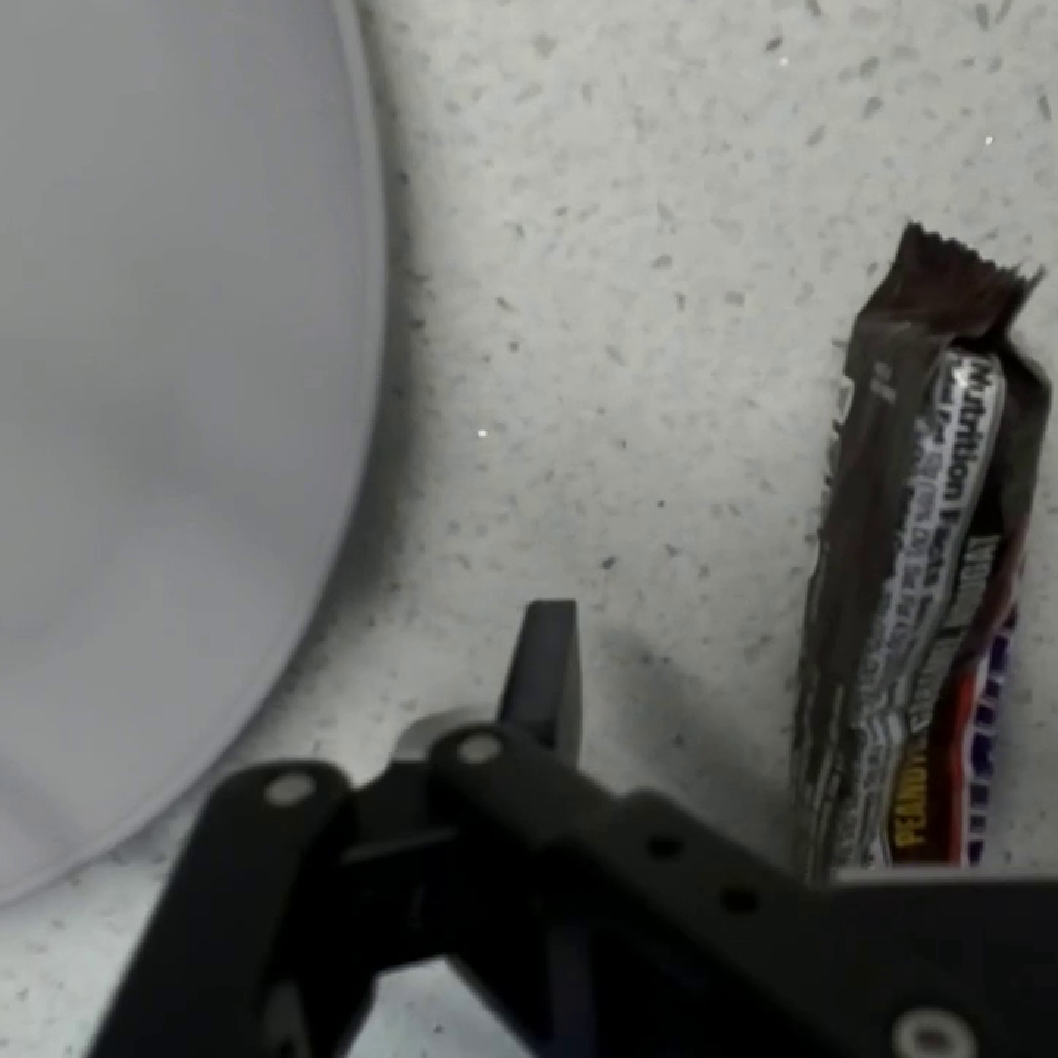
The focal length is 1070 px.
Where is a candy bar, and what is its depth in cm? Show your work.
Pixel: (914, 589)
Edges: (818, 544), (1020, 575)
Apparent span = √((1020 - 818)² + (575 - 544)²) = 204 px
Actual span ≈ 3.0 cm
Depth = focal length × actual span / apparent span = 1070 × 3.0 / 204 = 15.7 cm
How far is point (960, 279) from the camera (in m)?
0.148
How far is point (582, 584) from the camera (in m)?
0.183
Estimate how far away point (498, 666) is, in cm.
18.9
